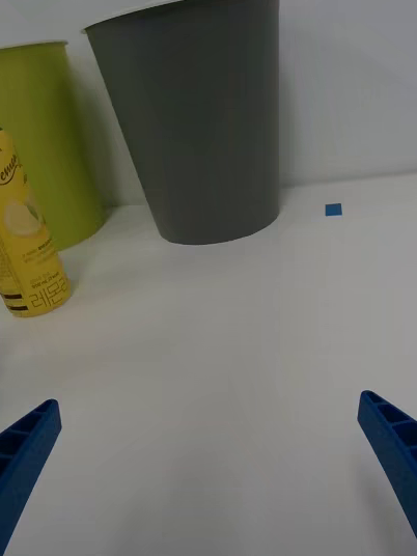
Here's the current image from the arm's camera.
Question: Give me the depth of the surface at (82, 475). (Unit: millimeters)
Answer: 224

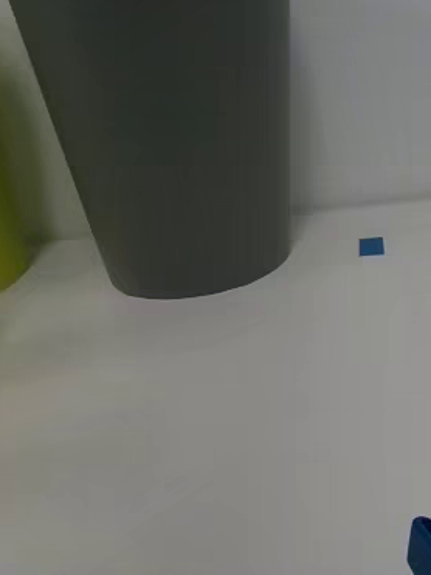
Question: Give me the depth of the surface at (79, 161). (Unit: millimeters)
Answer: 450

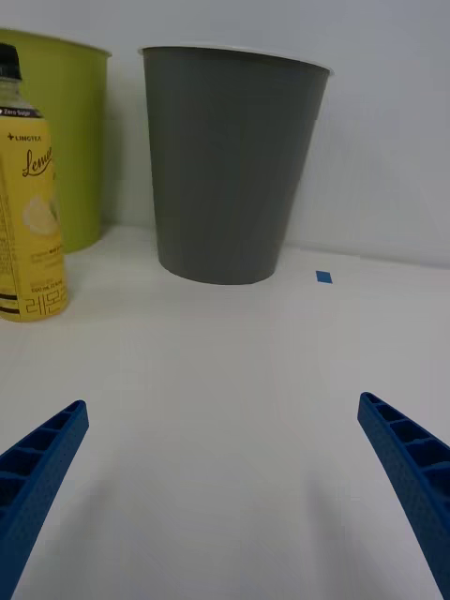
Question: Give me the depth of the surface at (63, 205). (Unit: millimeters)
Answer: 439

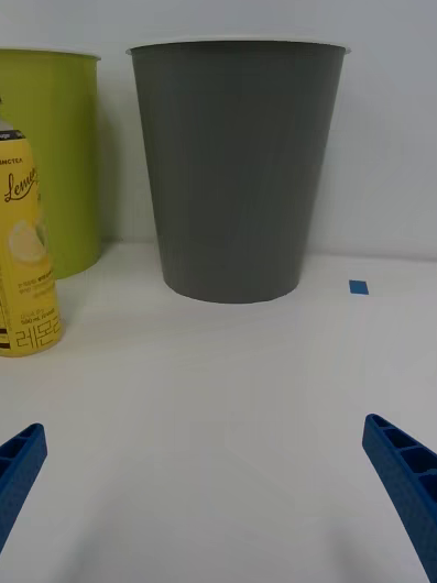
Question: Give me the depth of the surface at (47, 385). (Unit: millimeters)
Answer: 307

